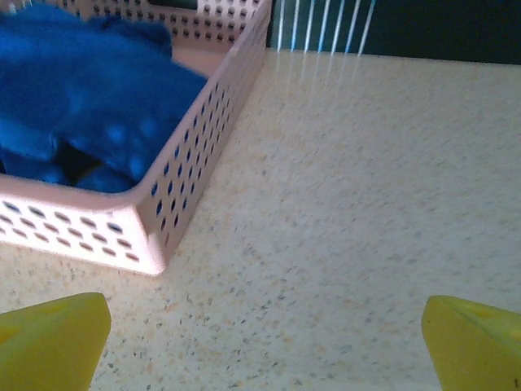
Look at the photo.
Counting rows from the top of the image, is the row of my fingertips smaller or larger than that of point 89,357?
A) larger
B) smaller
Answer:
B)
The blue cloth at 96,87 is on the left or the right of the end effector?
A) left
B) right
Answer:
A)
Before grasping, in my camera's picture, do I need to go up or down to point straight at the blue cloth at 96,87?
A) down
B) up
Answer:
B)
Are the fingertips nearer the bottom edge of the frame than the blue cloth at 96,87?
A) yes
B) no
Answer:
A)
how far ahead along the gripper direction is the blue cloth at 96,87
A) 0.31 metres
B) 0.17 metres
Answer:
B)
